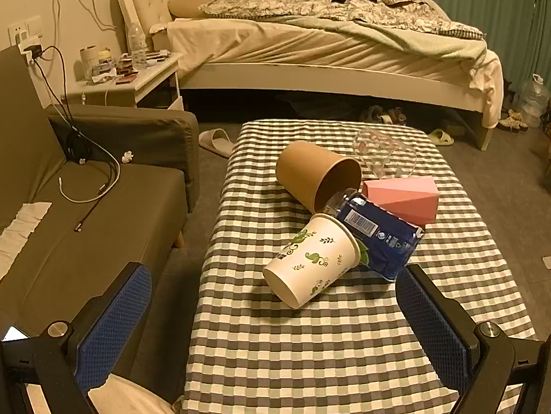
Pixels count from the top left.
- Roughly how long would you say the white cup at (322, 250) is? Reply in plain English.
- It's 3.6 in long.
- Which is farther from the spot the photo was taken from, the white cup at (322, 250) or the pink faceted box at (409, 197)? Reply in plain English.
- the pink faceted box
